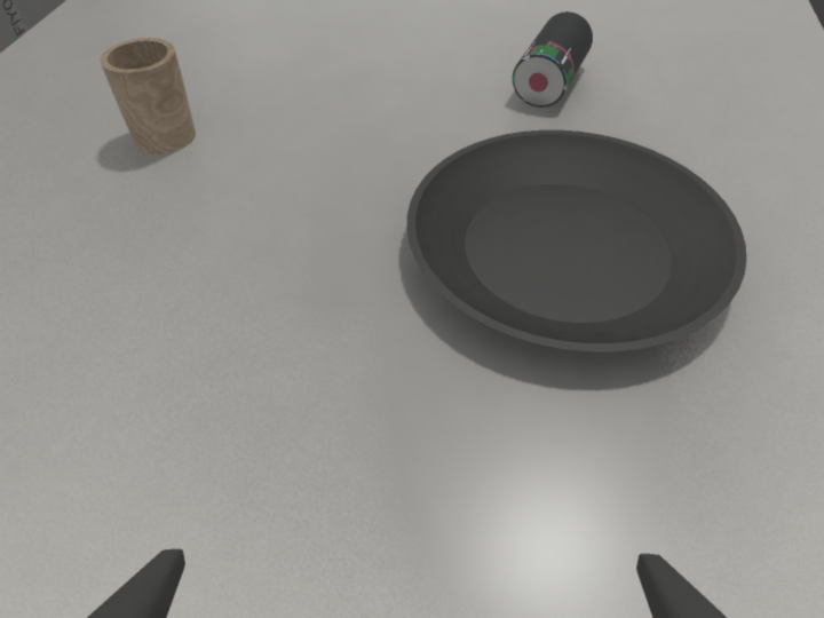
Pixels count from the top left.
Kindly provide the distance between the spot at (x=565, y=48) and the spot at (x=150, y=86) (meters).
0.232
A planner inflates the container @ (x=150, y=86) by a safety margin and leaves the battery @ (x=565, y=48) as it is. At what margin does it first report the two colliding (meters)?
0.187
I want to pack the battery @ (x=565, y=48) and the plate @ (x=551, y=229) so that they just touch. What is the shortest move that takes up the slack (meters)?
0.045
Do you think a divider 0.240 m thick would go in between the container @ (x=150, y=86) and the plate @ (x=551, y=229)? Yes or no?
no
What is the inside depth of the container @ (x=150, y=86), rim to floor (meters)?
0.048
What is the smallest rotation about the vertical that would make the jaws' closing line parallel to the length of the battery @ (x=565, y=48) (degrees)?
66
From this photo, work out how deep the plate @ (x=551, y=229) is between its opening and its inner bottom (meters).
0.015
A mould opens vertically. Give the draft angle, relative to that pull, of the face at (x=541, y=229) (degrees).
90
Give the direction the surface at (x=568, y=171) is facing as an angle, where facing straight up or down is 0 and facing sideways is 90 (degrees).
30
